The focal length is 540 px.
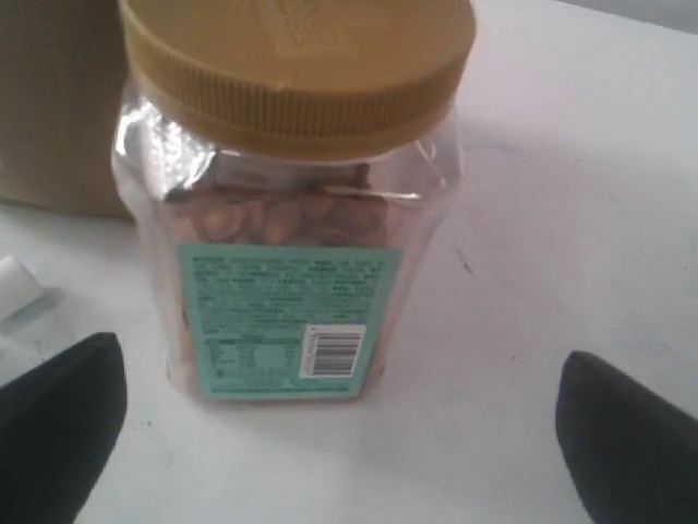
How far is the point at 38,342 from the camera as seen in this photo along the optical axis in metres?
0.233

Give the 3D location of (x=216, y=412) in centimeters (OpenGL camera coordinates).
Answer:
(-5.4, -7.1, -22.3)

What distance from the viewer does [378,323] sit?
0.570ft

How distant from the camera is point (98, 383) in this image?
10.6cm

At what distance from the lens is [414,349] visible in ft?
0.831

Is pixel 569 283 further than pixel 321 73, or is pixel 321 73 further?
pixel 569 283

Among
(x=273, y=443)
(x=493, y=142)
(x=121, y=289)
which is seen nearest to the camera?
(x=273, y=443)

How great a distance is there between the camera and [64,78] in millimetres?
214

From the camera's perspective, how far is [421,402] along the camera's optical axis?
236 mm

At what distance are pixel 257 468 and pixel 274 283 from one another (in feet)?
0.314

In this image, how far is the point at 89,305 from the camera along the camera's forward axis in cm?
24.8

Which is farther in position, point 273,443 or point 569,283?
point 569,283

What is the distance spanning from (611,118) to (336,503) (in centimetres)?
33.3

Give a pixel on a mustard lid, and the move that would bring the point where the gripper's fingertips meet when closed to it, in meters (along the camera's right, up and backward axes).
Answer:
(300, 71), offset (-0.010, 0.068, 0.003)

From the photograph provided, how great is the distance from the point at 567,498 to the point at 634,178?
222mm

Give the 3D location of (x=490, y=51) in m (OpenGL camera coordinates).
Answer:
(0.116, 0.152, -0.441)

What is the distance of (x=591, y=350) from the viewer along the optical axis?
26.3 cm

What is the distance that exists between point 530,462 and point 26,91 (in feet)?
0.837
